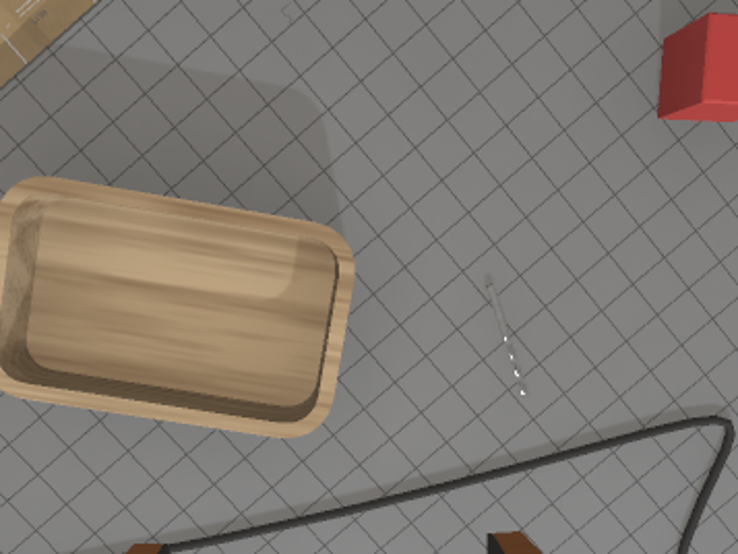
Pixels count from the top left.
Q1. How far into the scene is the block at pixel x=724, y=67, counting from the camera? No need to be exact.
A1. 240 mm

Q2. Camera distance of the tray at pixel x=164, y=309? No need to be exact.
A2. 250 mm

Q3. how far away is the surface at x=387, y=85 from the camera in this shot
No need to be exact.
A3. 259 mm

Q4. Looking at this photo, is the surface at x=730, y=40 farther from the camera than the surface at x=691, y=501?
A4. No

